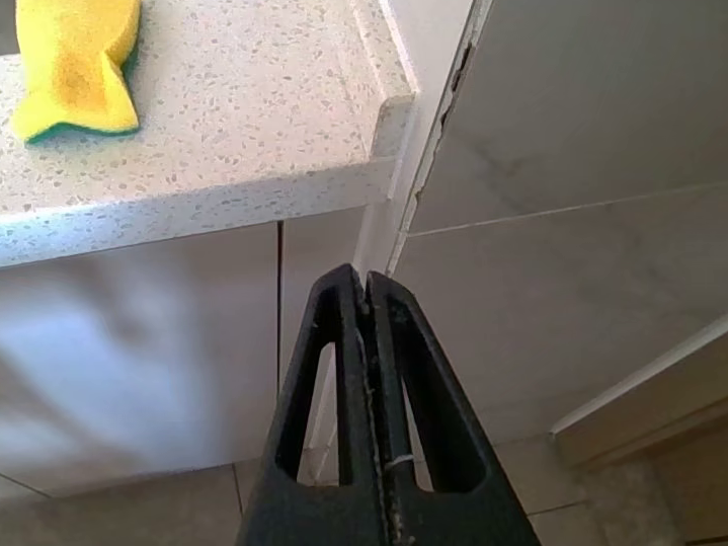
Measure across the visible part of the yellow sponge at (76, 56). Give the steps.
Physical size ≈ 5.1 cm
Opposite edges: (21, 56), (126, 57)
Size in the image = sqrt((126 - 21)^2 + (57 - 56)^2) = 105 px
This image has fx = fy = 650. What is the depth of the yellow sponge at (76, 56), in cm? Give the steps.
Distance from the camera = focal length * physical size / size in the image = 650 * 5.1 / 105 = 31.6 cm
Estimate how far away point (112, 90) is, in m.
0.312
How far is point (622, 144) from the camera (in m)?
0.326
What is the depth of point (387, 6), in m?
0.292
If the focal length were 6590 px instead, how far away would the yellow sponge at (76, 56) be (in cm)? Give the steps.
Distance from the camera = focal length * physical size / size in the image = 6590 * 5.1 / 105 = 320.1 cm
